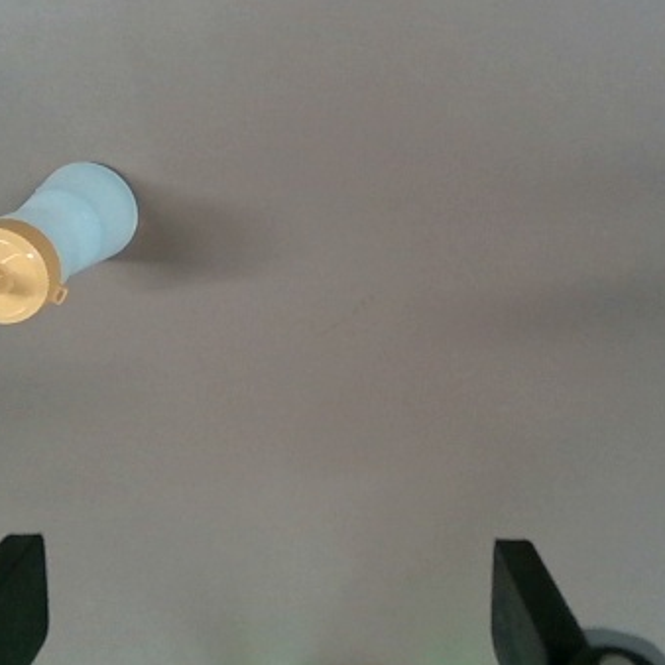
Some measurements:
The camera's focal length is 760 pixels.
Does the sauce sit on the left-hand side of the gripper in this picture? Reply YES or NO.
YES.
How far past the fingertips, in the pointing direction, is the sauce in cm?
Approx. 23.5 centimeters.
Tell me the up/down offset of the sauce relative to the end effector's line of sight in the wrist image. (in cm)
Up by 4.6 centimeters.
